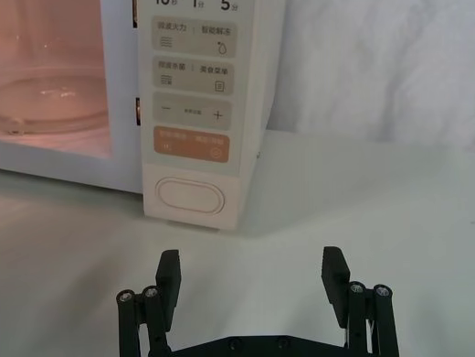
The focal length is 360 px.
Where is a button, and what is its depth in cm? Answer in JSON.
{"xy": [184, 194], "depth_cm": 29.1}
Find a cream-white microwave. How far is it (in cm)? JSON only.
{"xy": [111, 45], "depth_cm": 25.2}
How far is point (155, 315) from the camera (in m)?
0.14
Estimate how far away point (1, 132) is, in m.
0.33
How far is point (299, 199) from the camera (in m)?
0.38
